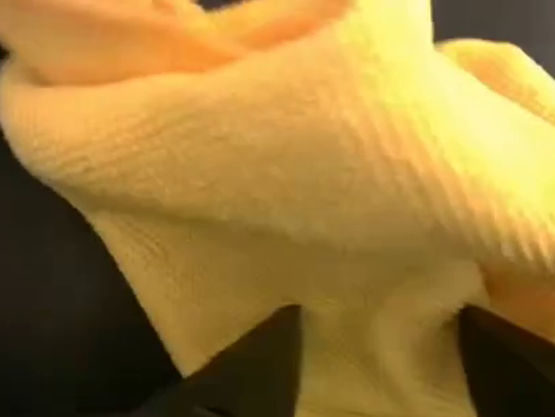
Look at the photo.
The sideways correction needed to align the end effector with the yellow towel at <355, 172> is 0.8 cm to the left.
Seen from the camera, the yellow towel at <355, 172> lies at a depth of 7.8 cm.
